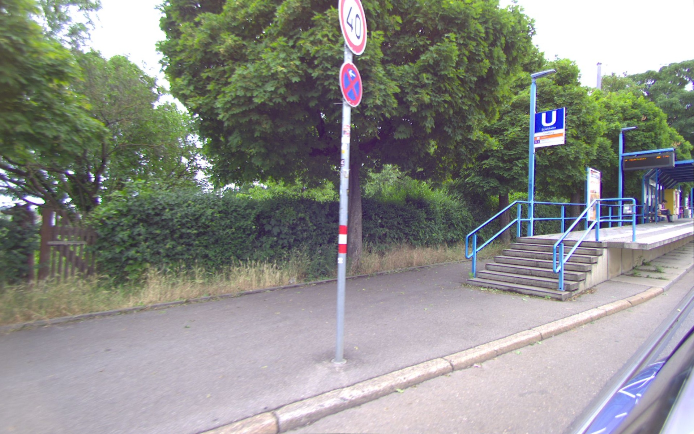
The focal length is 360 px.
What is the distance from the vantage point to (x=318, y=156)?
8.20m

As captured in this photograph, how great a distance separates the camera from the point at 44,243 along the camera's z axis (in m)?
5.52

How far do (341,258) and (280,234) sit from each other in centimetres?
213

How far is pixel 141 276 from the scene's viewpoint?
20.2 ft

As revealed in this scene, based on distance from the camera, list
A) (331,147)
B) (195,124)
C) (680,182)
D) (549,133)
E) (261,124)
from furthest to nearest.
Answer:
(680,182) → (549,133) → (331,147) → (195,124) → (261,124)

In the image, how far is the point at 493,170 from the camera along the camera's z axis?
1230 centimetres

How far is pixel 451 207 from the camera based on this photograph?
1238 cm

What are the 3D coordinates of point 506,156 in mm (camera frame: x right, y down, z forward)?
(5378, -1772, 11773)

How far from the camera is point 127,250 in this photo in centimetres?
599

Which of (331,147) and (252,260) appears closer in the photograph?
(252,260)

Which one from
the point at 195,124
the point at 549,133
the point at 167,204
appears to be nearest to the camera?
the point at 167,204

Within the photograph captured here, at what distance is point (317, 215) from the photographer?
8715 mm

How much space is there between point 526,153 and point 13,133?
12.2 meters

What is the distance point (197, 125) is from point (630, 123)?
1852cm

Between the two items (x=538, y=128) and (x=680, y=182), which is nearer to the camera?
(x=538, y=128)

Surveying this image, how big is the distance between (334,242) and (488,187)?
6507 millimetres

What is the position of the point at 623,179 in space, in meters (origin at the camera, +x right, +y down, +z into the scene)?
(14.72, -1.65, 18.76)

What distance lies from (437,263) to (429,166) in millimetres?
2670

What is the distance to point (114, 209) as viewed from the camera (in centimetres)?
599

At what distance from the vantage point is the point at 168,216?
6.16 meters

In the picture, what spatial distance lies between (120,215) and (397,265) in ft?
20.7

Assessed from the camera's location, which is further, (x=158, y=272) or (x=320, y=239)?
(x=320, y=239)

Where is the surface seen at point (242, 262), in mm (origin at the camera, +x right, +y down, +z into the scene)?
(-2081, 1002, 7476)
